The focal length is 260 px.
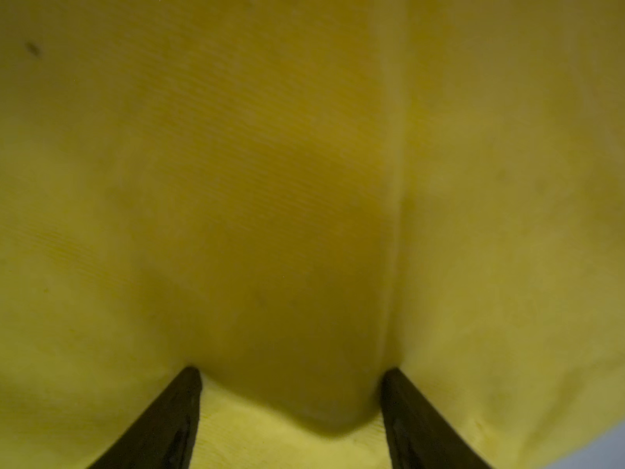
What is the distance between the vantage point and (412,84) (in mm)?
75

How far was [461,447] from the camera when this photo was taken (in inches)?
2.51

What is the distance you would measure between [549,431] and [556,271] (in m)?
0.077

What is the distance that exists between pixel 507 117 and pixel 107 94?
0.112m

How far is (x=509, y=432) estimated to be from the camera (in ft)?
0.398

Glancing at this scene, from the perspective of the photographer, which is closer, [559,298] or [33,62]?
[33,62]

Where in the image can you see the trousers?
(242, 182)

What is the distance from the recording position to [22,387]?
8.5 centimetres

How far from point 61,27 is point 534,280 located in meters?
0.160

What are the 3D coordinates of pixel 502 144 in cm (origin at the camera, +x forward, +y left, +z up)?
(8.2, -5.6, 2.5)

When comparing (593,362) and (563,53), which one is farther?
(593,362)

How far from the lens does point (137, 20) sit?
6.3cm

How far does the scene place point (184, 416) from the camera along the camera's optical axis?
3.04 inches

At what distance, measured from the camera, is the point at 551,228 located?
0.305 feet

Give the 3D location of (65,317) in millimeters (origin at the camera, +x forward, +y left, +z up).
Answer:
(83, 85, -26)

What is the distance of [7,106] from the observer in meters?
0.064

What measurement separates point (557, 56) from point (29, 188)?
0.153 metres

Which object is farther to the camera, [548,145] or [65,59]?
[548,145]
